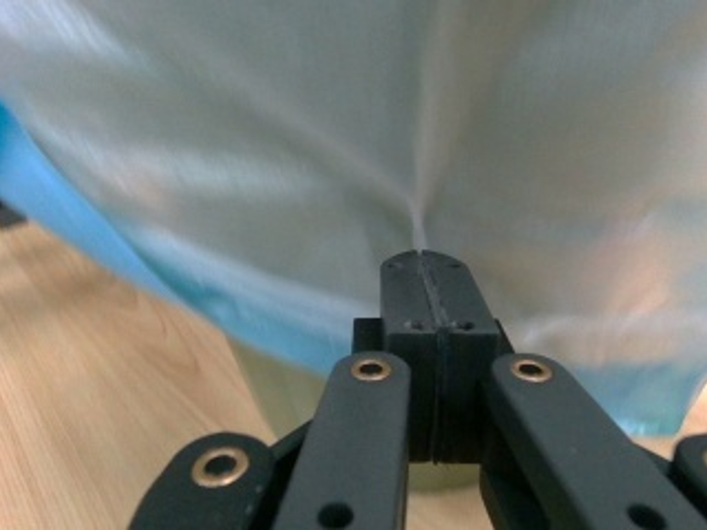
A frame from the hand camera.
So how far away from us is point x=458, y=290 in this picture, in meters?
Estimated at 0.093 meters.
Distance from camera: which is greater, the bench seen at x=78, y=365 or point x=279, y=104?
I'd go with the bench seen at x=78, y=365.
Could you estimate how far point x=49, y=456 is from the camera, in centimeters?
I'd estimate 21.8 centimeters.
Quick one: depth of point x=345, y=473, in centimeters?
It's roughly 5.1 centimeters from the lens.
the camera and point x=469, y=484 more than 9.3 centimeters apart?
Yes.
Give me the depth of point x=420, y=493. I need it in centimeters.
Maybe 18.6 centimeters.
